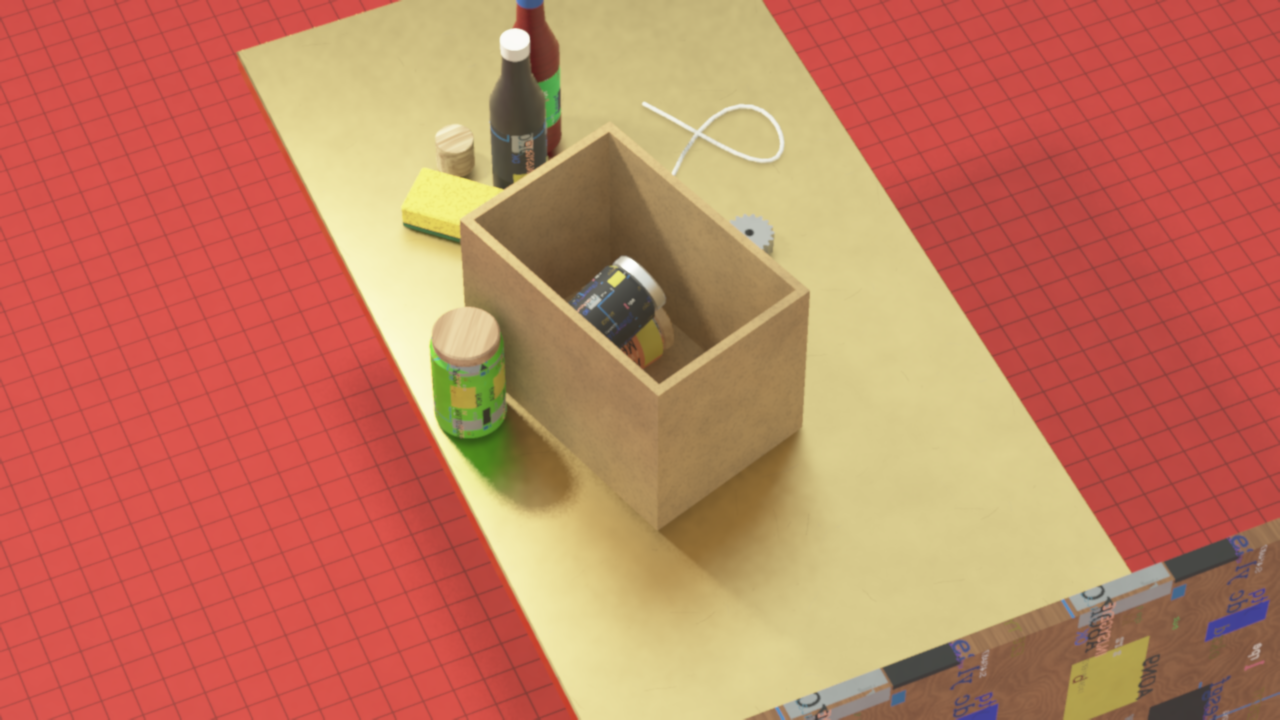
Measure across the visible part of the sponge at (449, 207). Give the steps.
Physical span ≈ 6.9 cm
Edge pixels: (441, 236), (458, 177)
Span in the image = sqrt((458 - 441)^2 + (236 - 177)^2) = 61 px
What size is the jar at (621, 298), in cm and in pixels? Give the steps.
Physical span ≈ 7.7 cm
Edge pixels: (594, 326), (647, 273)
Span in the image = sqrt((647 - 594)^2 + (326 - 273)^2) = 75 px
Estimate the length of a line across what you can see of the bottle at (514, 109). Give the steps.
Physical span ≈ 5.9 cm
Edge pixels: (489, 110), (545, 108)
Span in the image = sqrt((545 - 489)^2 + (110 - 108)^2) = 56 px
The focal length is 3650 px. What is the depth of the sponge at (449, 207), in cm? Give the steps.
Distance from the camera = focal length * physical span / span in the image = 3650 * 6.9 / 61 = 412.9 cm
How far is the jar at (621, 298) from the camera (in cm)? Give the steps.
Distance from the camera = focal length * physical span / span in the image = 3650 * 7.7 / 75 = 374.7 cm
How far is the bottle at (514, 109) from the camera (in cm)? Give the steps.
Distance from the camera = focal length * physical span / span in the image = 3650 * 5.9 / 56 = 384.6 cm
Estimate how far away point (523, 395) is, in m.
3.764
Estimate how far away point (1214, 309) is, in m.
4.724
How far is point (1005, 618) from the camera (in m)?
3.617
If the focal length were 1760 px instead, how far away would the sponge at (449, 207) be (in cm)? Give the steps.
Distance from the camera = focal length * physical span / span in the image = 1760 * 6.9 / 61 = 199.1 cm
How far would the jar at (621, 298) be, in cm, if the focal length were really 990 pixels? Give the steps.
Distance from the camera = focal length * physical span / span in the image = 990 * 7.7 / 75 = 101.6 cm
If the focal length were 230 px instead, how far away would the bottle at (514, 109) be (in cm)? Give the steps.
Distance from the camera = focal length * physical span / span in the image = 230 * 5.9 / 56 = 24.2 cm
